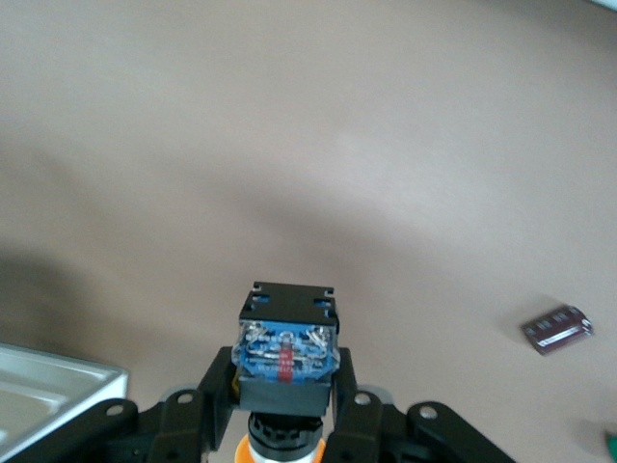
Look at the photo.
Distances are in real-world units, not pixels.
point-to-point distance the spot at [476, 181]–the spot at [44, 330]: 54.2 centimetres
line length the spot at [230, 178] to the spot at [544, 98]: 32.6 centimetres
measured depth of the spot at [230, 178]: 41.1 centimetres
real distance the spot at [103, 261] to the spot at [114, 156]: 12.6 centimetres
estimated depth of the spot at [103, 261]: 44.5 centimetres
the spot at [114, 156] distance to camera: 42.9 centimetres
